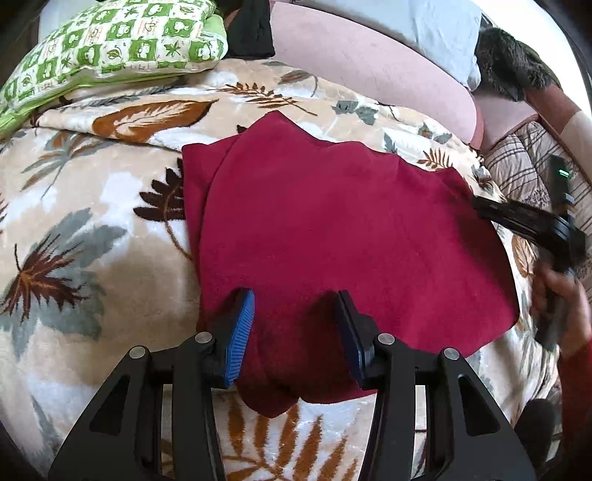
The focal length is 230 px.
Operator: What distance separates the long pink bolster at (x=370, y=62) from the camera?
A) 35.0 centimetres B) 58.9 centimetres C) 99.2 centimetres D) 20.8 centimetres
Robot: A)
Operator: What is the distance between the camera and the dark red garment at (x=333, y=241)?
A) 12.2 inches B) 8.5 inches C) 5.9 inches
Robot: C)
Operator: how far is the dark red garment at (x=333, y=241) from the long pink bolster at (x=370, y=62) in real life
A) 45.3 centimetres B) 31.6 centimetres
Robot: A)
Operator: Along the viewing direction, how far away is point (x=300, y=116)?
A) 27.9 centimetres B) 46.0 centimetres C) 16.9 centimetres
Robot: A)
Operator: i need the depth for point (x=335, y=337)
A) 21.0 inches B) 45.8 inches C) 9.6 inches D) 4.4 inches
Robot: D)
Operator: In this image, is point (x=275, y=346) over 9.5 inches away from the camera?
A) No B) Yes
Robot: A)
